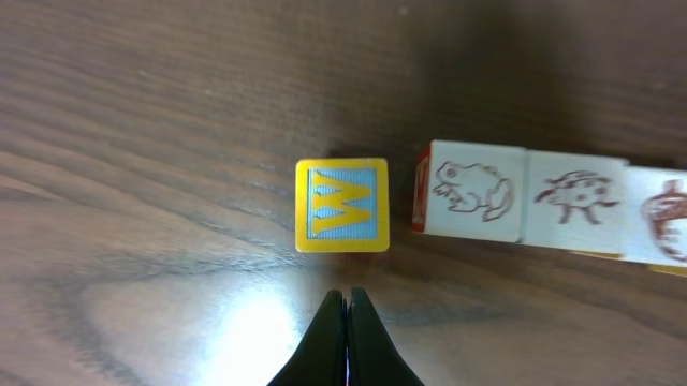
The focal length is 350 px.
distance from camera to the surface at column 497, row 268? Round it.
5 inches

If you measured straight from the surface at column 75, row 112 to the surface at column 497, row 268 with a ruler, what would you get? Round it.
7 inches

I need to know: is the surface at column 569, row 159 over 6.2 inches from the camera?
nope

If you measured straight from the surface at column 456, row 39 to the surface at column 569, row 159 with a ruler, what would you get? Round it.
3 inches

